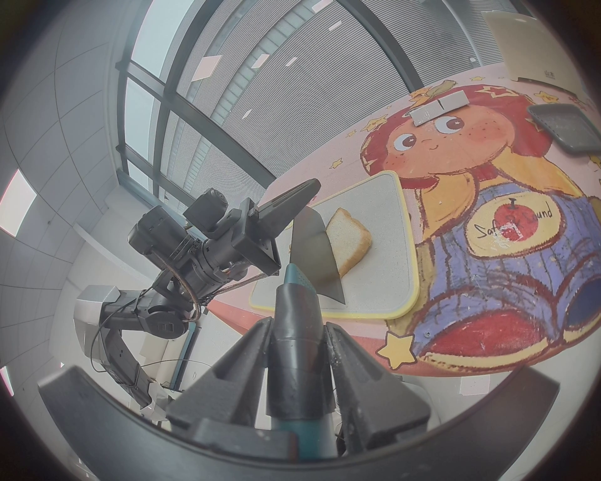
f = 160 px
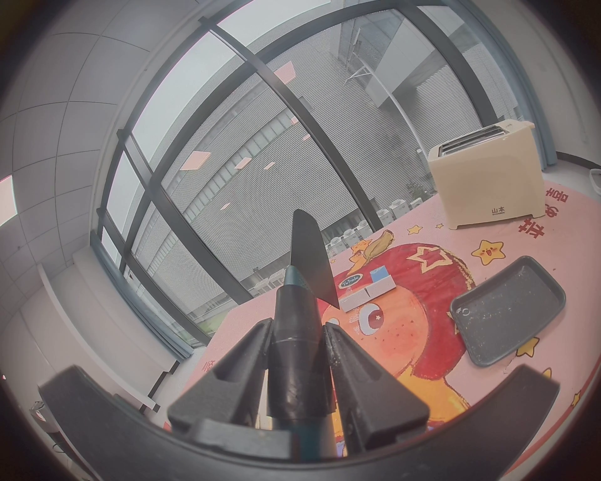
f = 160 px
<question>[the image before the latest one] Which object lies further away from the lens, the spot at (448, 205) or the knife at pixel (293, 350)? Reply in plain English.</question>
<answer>My answer is the spot at (448, 205).</answer>
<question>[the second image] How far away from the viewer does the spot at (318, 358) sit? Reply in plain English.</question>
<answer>It's 67 mm away.</answer>
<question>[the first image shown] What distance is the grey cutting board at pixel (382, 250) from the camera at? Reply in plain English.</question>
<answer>Approximately 148 mm.</answer>
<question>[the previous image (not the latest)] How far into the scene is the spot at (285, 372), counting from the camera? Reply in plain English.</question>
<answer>Roughly 59 mm.</answer>
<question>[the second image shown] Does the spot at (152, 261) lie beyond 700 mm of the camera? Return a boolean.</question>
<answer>True</answer>
